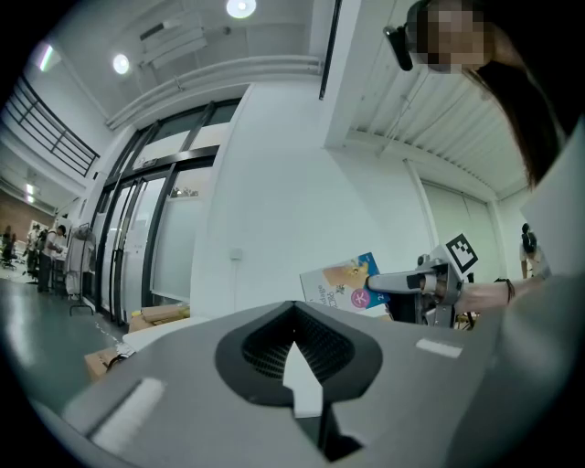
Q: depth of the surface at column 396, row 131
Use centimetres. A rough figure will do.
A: 125 centimetres
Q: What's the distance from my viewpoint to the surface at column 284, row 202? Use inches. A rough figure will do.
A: 46 inches
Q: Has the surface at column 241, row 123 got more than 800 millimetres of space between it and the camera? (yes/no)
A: yes
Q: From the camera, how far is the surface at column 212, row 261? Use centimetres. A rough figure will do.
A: 102 centimetres
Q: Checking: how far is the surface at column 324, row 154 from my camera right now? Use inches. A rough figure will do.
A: 54 inches
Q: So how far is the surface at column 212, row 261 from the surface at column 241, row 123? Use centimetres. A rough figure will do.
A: 179 centimetres
